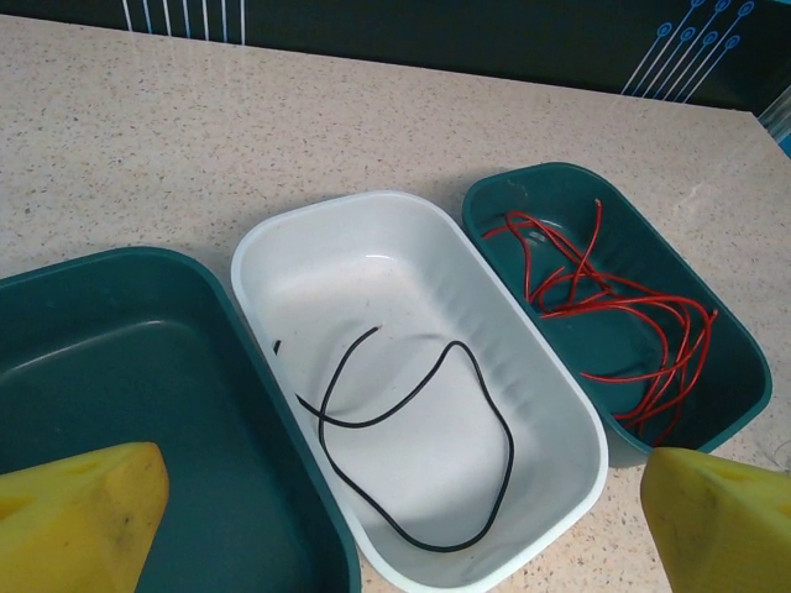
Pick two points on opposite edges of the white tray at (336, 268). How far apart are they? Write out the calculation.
Real size ~ 24.5 cm
Edges: (339, 199), (520, 566)
Size in the image = sqrt((520 - 339)**2 + (566 - 199)**2) = 409 px
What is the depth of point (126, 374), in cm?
29.6
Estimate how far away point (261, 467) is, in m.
0.285
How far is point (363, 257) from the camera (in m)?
0.383
